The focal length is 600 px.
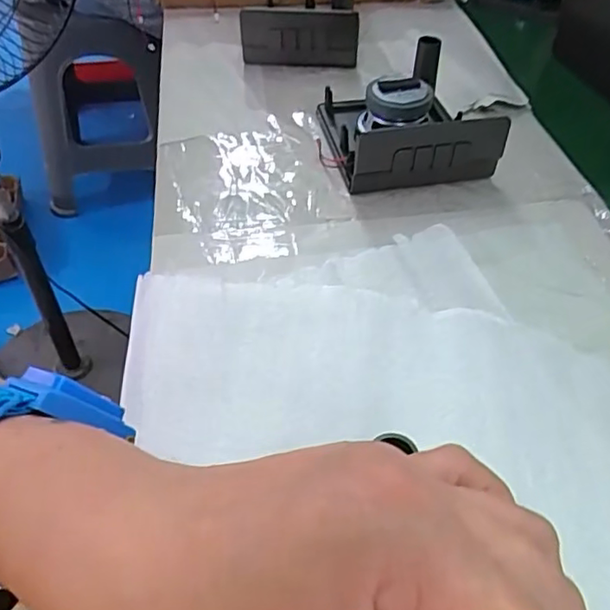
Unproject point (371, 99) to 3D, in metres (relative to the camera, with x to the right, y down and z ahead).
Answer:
(0.056, -0.175, 0.512)

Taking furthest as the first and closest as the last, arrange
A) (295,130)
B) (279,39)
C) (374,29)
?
(374,29) > (279,39) > (295,130)

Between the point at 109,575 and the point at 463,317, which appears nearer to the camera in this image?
the point at 109,575

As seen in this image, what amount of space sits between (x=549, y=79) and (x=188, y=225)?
499 mm

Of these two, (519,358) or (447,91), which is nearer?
(519,358)

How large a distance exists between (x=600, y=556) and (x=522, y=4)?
0.799 m

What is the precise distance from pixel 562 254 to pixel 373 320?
0.159 m

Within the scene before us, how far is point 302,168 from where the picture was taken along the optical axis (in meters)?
0.507

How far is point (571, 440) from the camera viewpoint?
1.015 feet

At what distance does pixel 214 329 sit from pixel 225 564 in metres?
0.246

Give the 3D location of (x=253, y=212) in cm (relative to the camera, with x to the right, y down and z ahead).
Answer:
(-3.9, -7.1, 46.1)

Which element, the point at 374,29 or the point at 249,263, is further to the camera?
the point at 374,29

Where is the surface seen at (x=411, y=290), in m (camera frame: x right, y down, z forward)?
(0.068, -0.009, 0.381)

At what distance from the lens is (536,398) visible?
1.077ft

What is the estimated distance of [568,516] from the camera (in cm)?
28.4

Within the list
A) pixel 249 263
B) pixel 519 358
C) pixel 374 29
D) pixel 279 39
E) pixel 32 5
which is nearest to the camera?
pixel 519 358

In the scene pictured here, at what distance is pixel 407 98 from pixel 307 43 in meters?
0.182

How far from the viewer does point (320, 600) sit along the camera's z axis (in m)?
0.117

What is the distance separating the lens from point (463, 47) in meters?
0.684

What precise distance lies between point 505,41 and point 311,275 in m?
0.575

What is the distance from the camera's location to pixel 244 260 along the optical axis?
42.1 centimetres

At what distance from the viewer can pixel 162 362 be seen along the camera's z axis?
34.8 centimetres

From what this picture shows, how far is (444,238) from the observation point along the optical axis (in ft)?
1.342
